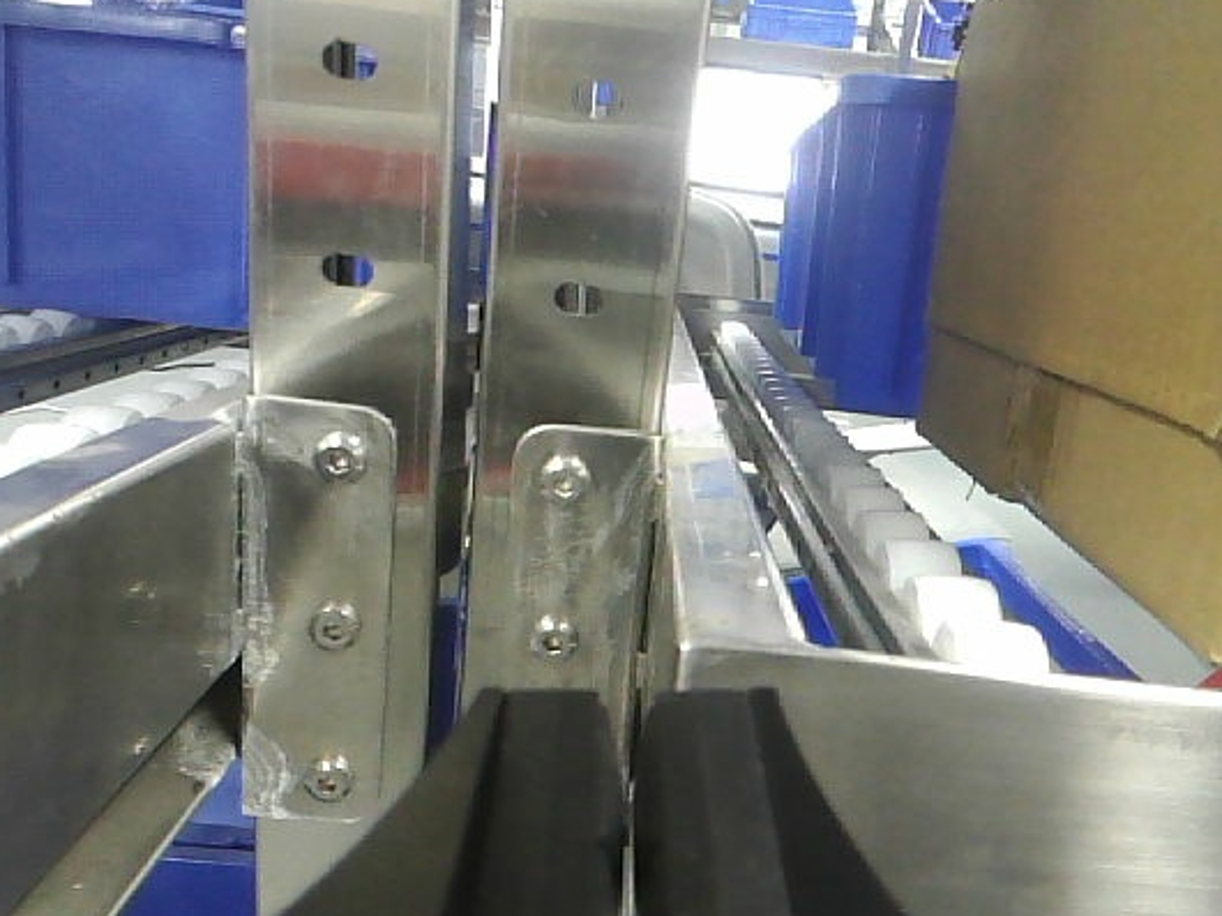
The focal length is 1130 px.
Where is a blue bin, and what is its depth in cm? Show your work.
Location: (70, 137)
Edge pixels: (58, 308), (85, 9)
Span in the image = √((85 - 58)² + (308 - 9)²) = 300 px
Physical span ≈ 16.7 cm
Distance = focal length × physical span / span in the image = 1130 × 16.7 / 300 = 62.9 cm
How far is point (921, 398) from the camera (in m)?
0.66
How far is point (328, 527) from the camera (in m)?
0.30
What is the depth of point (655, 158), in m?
0.27
